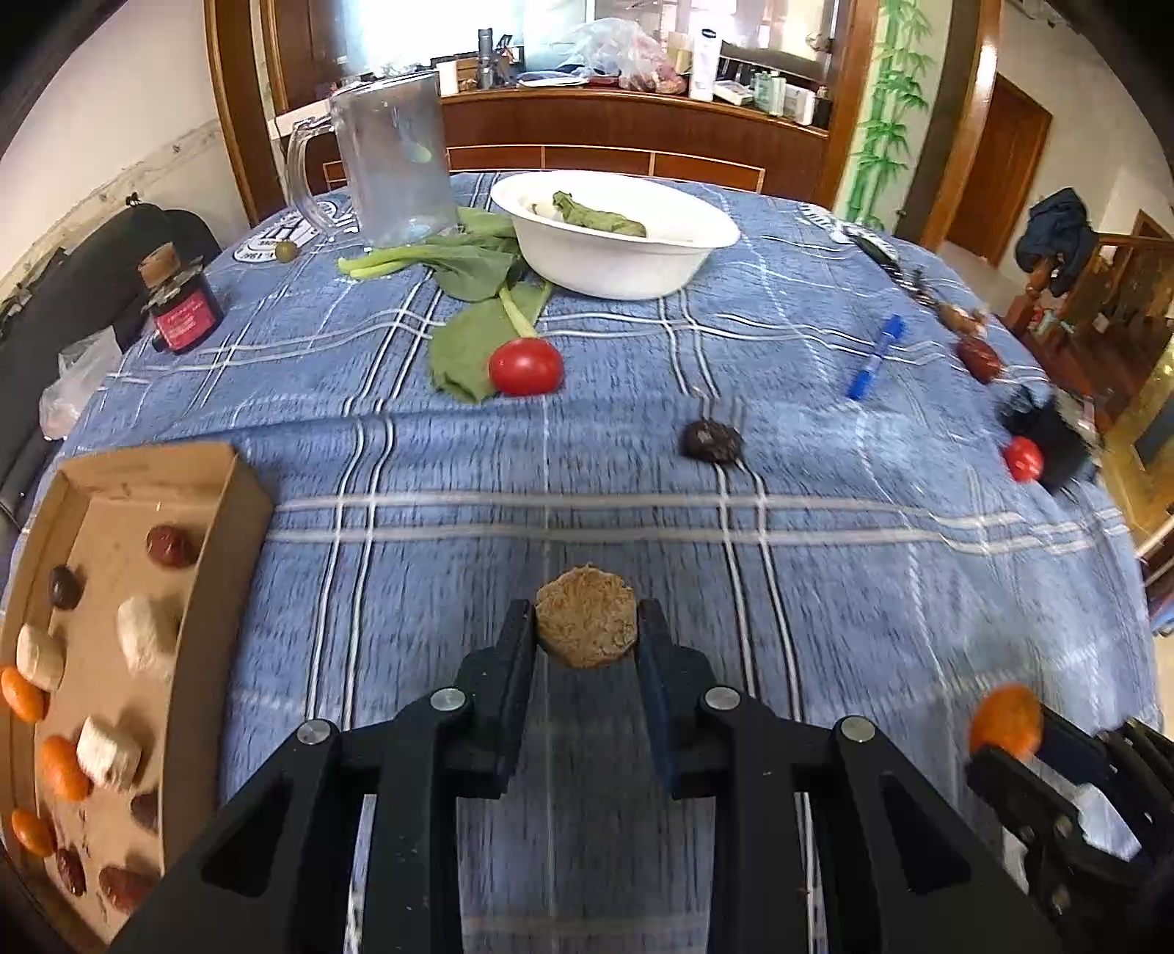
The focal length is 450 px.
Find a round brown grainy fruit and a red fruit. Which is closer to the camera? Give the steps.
Round brown grainy fruit: at (585, 610), depth ≈ 11.2 cm
Red fruit: at (527, 365), depth ≈ 18.9 cm
Depths: 11.2 < 18.9
Answer: round brown grainy fruit
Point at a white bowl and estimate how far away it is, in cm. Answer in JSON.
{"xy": [580, 260], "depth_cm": 22.0}
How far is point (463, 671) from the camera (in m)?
0.088
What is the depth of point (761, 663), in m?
0.140
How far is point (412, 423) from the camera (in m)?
0.190
